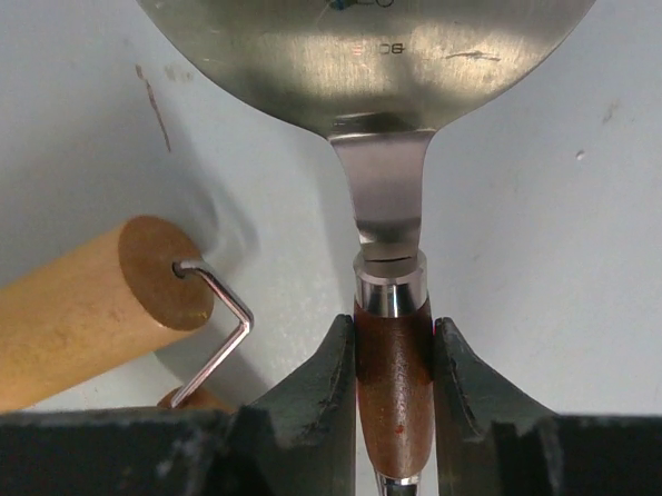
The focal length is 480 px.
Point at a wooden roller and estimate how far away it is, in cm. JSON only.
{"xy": [102, 306], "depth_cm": 13.3}
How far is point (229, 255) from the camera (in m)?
0.17
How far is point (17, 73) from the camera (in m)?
0.13
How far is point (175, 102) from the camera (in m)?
0.14
